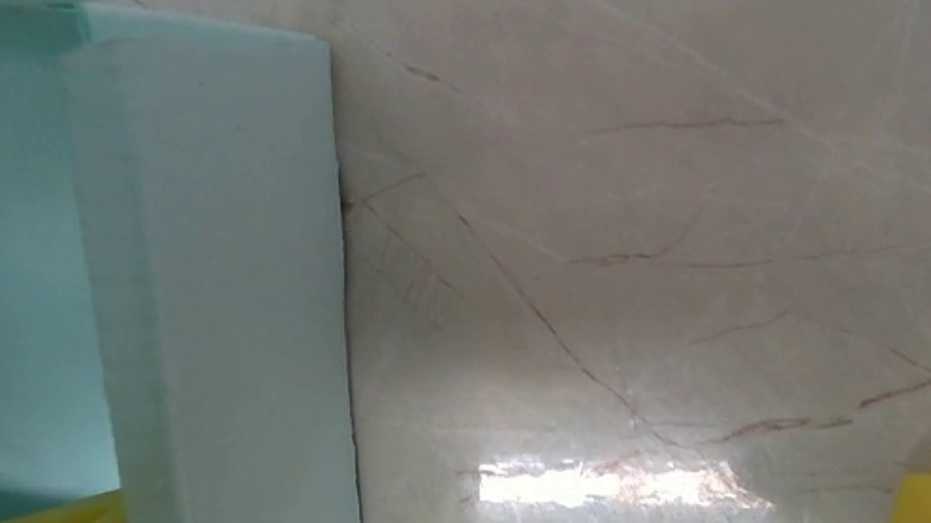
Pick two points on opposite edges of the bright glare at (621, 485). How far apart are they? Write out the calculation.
Physical size ≈ 3.9 cm
Edges: (478, 485), (738, 485)
Size in pixels = 738 − 478 = 260 px
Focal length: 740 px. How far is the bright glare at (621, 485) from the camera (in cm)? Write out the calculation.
Distance = focal length × physical size ÷ size in pixels = 740 × 3.9 ÷ 260 = 11.1 cm
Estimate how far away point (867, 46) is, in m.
0.083
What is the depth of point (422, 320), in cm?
11.0
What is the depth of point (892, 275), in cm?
8.7
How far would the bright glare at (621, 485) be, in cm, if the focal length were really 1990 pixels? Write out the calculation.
Distance = focal length × physical size ÷ size in pixels = 1990 × 3.9 ÷ 260 = 29.9 cm
